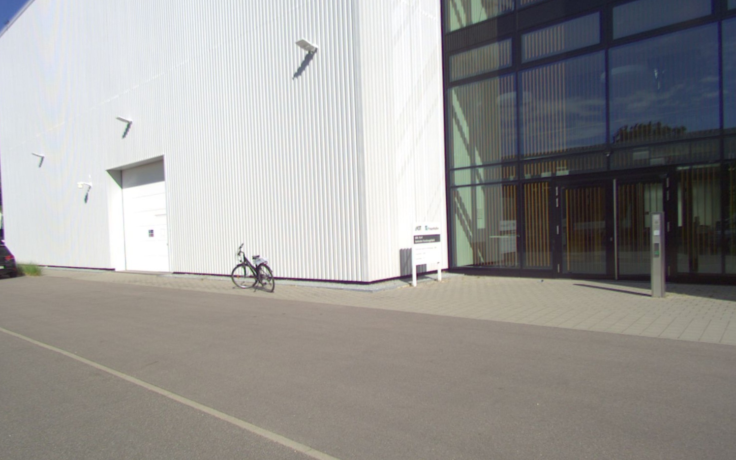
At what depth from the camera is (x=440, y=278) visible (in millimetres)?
12826

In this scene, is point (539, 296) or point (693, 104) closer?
point (539, 296)

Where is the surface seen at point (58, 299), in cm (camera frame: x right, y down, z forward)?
(-831, 182, 1243)

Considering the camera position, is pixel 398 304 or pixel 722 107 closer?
pixel 398 304

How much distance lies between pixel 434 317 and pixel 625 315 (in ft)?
9.13

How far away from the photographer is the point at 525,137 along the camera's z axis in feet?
43.6

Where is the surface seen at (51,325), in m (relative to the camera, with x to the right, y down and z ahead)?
(-5.90, 1.73, 8.61)

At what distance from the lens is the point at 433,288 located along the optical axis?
1155 centimetres

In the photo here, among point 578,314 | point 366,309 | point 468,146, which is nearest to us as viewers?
point 578,314

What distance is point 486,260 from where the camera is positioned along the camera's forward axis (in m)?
16.8

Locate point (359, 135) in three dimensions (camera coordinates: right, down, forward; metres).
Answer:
(-0.21, -2.20, 11.80)

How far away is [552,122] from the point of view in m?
12.8

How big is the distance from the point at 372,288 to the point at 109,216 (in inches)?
583

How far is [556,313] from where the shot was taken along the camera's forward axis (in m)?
7.96

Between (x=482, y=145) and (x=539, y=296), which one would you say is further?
(x=482, y=145)

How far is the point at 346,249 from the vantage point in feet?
39.9

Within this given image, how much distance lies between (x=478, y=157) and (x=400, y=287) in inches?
263

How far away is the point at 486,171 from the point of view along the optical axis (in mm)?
16906

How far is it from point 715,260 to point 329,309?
823 centimetres

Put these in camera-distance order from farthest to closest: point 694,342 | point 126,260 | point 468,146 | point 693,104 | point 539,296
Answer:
point 126,260
point 468,146
point 693,104
point 539,296
point 694,342

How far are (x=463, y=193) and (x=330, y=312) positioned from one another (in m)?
7.56

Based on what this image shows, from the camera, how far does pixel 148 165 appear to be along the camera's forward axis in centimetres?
1951

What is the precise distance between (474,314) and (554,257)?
578 centimetres
